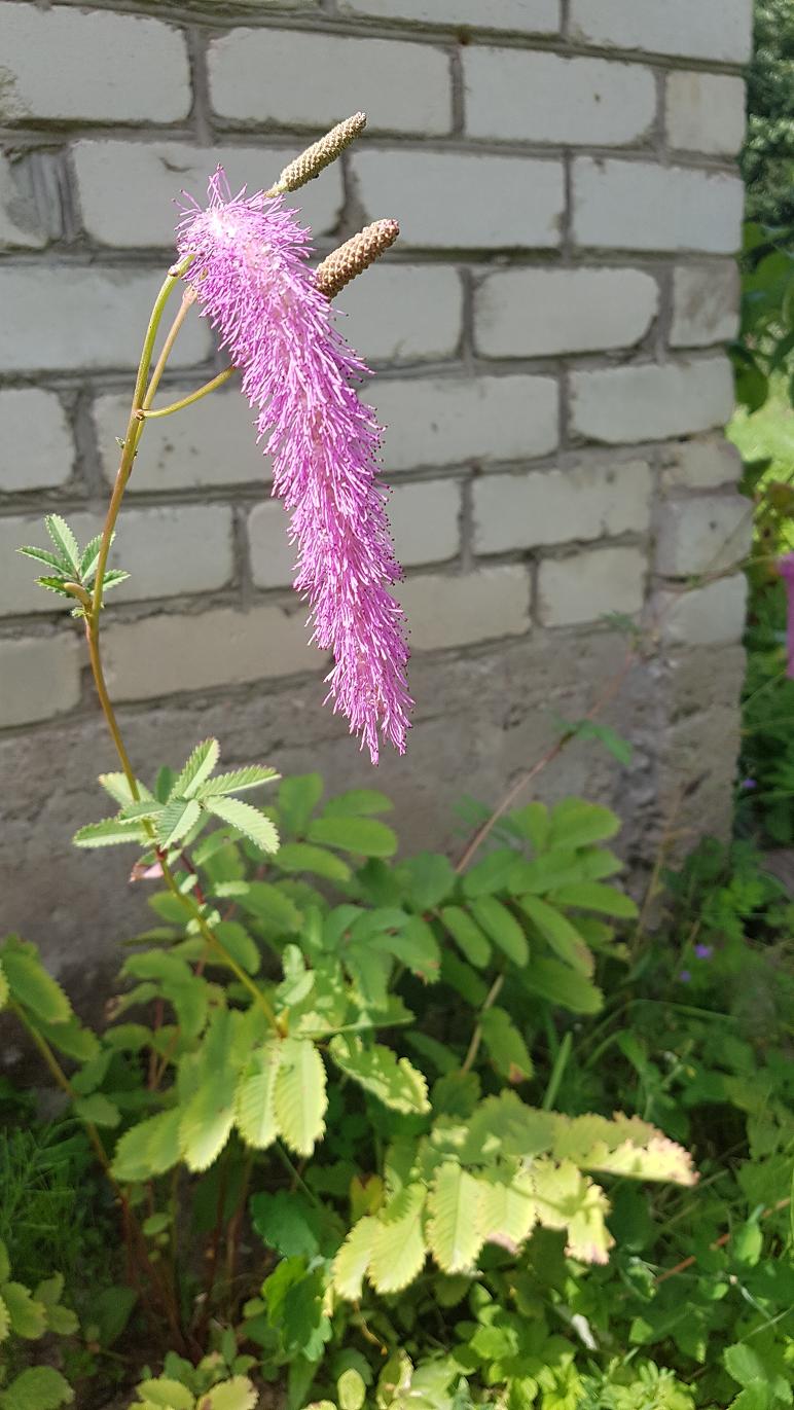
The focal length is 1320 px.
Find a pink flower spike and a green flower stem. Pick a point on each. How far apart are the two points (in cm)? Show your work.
Pink flower spike: at (309, 441), depth ≈ 33.9 cm
Green flower stem: at (189, 398), depth ≈ 36.1 cm
Offset across the image ≈ 3.8 cm
Depth offset = 36.1 − 33.9 = 2.2 cm
Total distance = √(offset across the image² + depth offset²) = √(3.8² + 2.2²) = 4.4 cm
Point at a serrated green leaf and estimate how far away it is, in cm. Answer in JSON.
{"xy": [300, 1094], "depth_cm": 53.3}
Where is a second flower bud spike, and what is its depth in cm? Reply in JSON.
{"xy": [319, 155], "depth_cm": 38.0}
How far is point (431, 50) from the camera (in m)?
0.714
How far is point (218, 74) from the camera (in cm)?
66.1
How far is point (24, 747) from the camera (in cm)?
70.6
